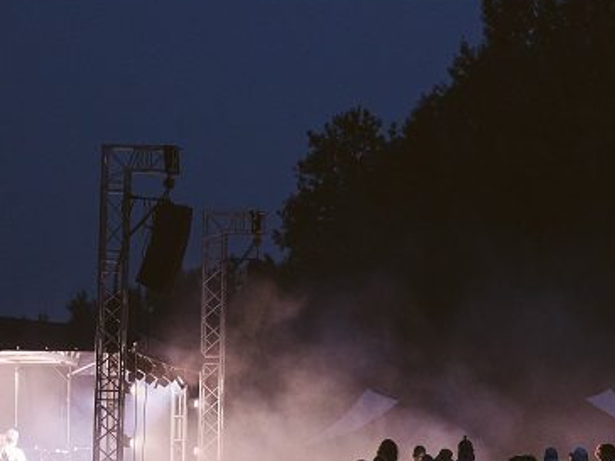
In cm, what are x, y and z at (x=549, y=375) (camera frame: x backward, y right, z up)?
(-4524, 578, -346)

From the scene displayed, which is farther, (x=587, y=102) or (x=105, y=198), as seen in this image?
(x=587, y=102)

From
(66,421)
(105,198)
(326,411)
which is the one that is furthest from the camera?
(326,411)

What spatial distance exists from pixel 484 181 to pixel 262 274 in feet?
56.8

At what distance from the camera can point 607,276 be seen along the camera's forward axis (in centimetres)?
4531

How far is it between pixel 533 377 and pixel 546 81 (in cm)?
749

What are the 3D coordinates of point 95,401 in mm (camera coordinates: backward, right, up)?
(-24671, -2726, -2198)

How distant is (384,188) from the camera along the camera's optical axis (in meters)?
49.6

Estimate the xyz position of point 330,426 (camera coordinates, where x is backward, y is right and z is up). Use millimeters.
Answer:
(-38952, 465, -4005)

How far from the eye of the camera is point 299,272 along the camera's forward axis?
187 feet

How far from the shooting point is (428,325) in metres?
46.6

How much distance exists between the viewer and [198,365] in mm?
29901

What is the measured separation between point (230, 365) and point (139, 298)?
14448 mm

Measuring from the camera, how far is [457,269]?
4638cm

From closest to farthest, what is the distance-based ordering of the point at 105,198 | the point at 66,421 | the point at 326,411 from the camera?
the point at 105,198
the point at 66,421
the point at 326,411

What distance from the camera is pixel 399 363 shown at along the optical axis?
45937 mm

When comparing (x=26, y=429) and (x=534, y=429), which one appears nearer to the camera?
(x=26, y=429)

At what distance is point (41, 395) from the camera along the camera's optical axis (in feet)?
109

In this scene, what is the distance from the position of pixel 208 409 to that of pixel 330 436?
8810 mm

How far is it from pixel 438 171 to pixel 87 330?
69.5ft

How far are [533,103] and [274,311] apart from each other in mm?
9011

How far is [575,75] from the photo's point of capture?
47503 mm

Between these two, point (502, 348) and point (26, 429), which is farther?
point (502, 348)
